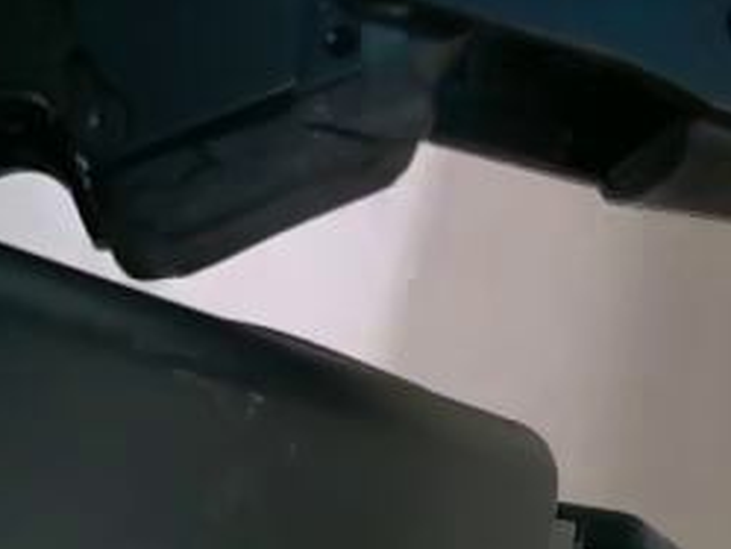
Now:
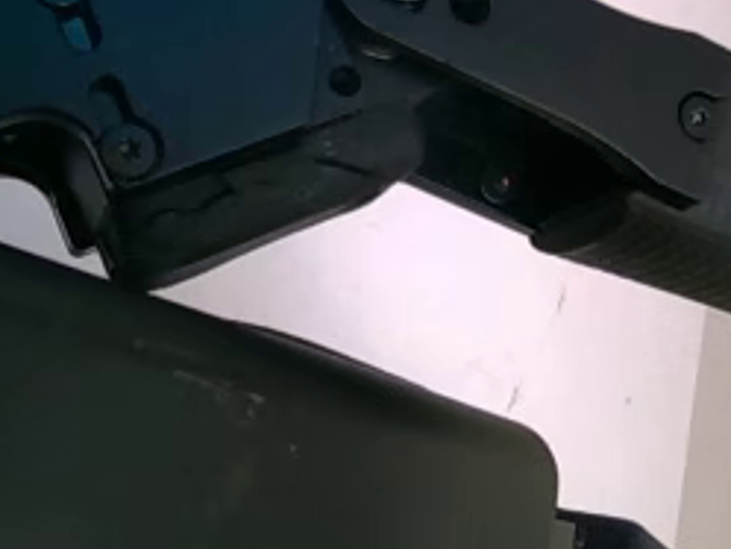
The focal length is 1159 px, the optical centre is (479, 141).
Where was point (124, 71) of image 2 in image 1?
on the gripper
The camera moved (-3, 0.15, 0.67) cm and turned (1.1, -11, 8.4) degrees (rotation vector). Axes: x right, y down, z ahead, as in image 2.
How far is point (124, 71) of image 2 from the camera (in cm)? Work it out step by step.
Match in image 1: it moves with the camera, so can't triangulate
Depth by eye: about 7.1 cm
